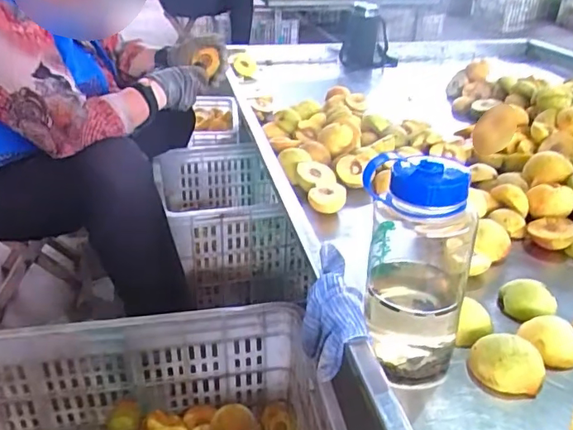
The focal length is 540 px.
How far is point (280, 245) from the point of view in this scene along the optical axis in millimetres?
1167

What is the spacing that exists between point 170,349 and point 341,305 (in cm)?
38.2

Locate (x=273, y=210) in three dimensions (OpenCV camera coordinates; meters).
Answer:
(-0.028, -0.009, 1.116)

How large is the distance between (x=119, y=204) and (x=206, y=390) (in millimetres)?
384

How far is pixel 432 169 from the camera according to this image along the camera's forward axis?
442mm

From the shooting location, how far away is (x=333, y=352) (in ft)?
1.651

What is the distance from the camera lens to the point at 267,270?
1.186 meters

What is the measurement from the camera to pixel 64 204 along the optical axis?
3.294ft

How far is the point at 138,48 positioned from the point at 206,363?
2.263 feet

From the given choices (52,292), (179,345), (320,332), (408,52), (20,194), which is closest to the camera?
(320,332)

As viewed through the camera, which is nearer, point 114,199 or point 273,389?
point 273,389

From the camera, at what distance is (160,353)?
815 mm

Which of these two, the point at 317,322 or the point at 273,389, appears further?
the point at 273,389

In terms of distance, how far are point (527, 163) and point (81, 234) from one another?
3.648 ft

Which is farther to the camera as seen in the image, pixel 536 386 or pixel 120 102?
pixel 120 102

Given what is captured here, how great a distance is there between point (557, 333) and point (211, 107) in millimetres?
1245

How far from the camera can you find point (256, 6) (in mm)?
2783

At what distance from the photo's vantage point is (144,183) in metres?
0.975

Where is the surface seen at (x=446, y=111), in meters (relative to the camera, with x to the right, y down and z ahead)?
(0.362, -0.234, 1.214)

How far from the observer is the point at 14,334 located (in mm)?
762

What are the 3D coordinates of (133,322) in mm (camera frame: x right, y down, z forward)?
(-225, 157, 789)

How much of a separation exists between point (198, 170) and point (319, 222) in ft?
2.096

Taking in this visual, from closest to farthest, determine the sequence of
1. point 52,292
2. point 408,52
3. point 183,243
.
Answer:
point 183,243 → point 52,292 → point 408,52
